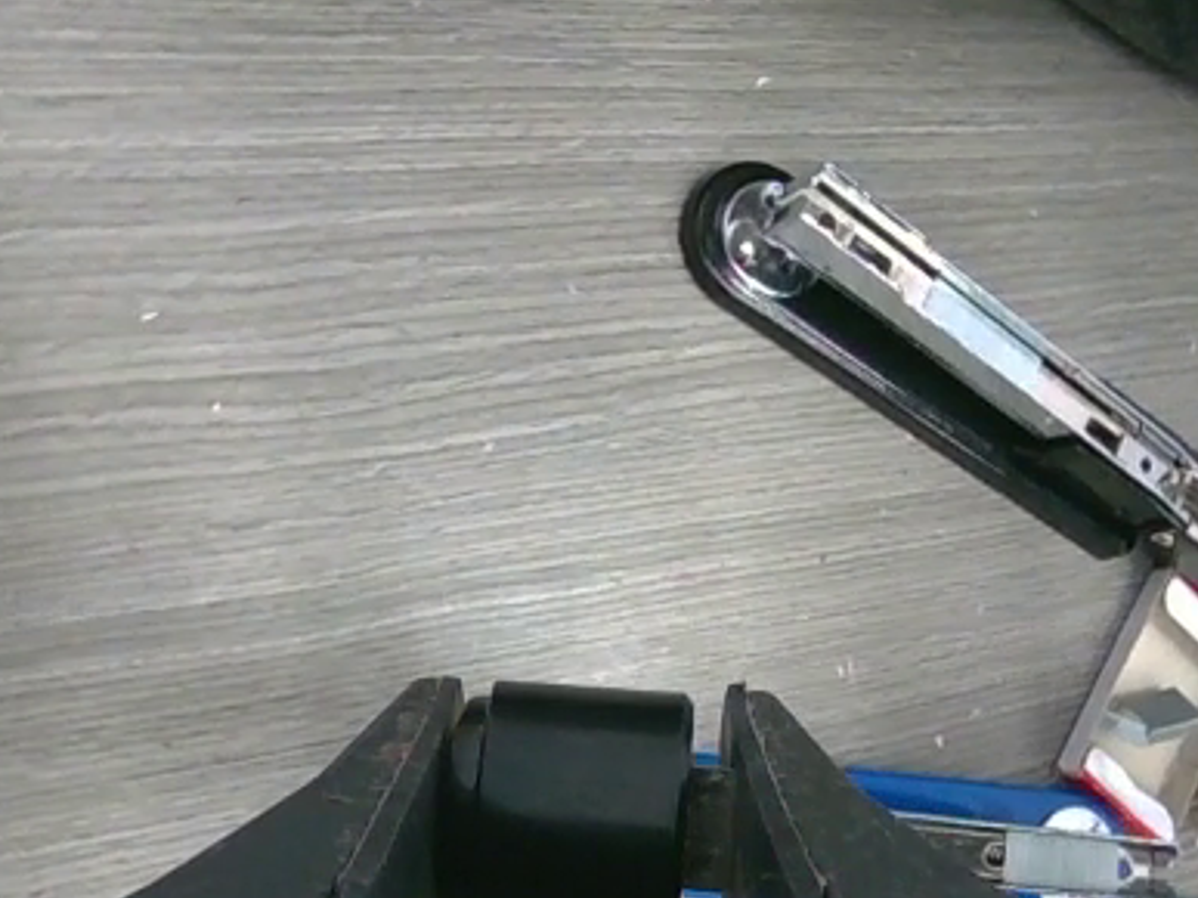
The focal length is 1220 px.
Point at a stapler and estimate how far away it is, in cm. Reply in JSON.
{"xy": [806, 258], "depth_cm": 27.6}
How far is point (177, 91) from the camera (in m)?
0.249
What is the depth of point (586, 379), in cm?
27.9
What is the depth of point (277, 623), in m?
0.250
